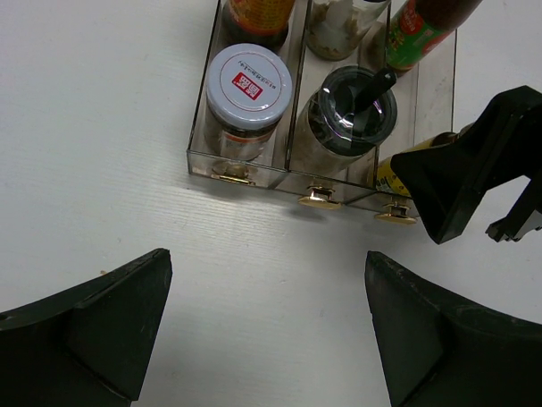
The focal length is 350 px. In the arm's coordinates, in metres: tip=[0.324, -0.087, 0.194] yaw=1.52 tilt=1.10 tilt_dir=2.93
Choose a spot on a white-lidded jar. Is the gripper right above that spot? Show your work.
White-lidded jar: at (248, 80)
Going straight down, the gripper lands at: (217, 273)
Gap right in the picture ≈ 0.004 m
Gap up in the picture ≈ 0.129 m
Picture right, in the arm's axes = (cos(yaw), sin(yaw)) = (cos(1.52), sin(1.52)) = (0.051, 0.999)
Picture up, in the arm's axes = (-sin(yaw), cos(yaw)) = (-0.999, 0.051)
Move = gap right * picture right + gap up * picture up = 0.004 * (0.051, 0.999) + 0.129 * (-0.999, 0.051) = (-0.129, 0.011) m
Goal = tip + move = (0.324, -0.087) + (-0.129, 0.011) = (0.195, -0.076) m
Length of the move = sqrt((-0.129)^2 + 0.011^2) = 0.129 m
Lined up (within 0.02 m)? 0.129 >= 0.02, so no
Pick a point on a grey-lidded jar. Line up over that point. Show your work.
Grey-lidded jar: at (332, 136)
Going straight down, the gripper lands at: (217, 273)
Gap right in the picture ≈ 0.063 m
Gap up in the picture ≈ 0.091 m
Picture right, in the arm's axes = (cos(yaw), sin(yaw)) = (cos(1.52), sin(1.52)) = (0.051, 0.999)
Picture up, in the arm's axes = (-sin(yaw), cos(yaw)) = (-0.999, 0.051)
Move = gap right * picture right + gap up * picture up = 0.063 * (0.051, 0.999) + 0.091 * (-0.999, 0.051) = (-0.088, 0.068) m
Goal = tip + move = (0.324, -0.087) + (-0.088, 0.068) = (0.236, -0.019) m
Length of the move = sqrt((-0.088)^2 + 0.068^2) = 0.111 m
Lined up to begin with (within 0.02 m)? 0.111 >= 0.02, so no
